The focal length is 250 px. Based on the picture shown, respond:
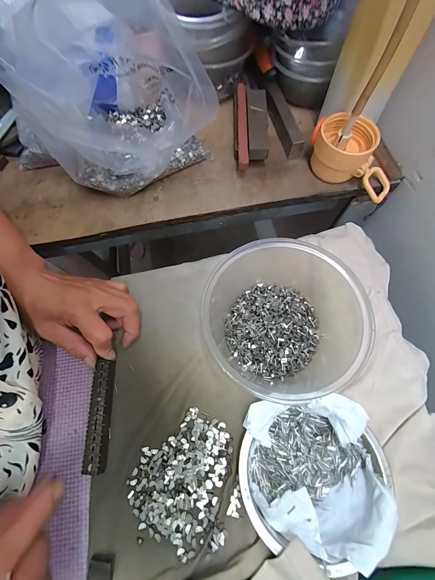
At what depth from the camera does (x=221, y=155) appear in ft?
1.11

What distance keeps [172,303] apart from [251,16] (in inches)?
12.84

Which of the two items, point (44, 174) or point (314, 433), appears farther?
point (44, 174)

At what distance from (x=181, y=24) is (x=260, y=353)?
1.228 ft

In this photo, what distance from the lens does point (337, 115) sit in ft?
0.93

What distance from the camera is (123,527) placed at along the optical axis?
213mm

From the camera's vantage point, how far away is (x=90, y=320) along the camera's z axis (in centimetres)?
22.6

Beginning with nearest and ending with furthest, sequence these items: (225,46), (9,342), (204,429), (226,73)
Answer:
1. (9,342)
2. (204,429)
3. (225,46)
4. (226,73)

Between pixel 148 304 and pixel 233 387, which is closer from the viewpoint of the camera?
pixel 233 387

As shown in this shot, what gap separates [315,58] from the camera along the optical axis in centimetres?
29.9

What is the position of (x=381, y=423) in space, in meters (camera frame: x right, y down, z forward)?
(0.161, 0.131, 0.244)

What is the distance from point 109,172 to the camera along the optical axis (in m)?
0.30

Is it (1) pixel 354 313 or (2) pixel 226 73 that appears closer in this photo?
(1) pixel 354 313

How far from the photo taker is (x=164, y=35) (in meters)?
0.29

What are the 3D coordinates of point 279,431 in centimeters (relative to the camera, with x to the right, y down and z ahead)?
(6.0, 13.6, 24.1)

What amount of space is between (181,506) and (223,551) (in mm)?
46

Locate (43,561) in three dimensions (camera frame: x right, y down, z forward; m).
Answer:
(-0.108, 0.168, 0.155)

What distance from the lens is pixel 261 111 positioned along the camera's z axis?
0.32 m

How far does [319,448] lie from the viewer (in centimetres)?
23.3

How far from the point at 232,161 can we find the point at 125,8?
0.21 metres

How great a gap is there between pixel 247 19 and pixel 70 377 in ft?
1.39

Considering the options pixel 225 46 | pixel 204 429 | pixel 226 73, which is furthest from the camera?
pixel 226 73

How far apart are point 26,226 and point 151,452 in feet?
0.95
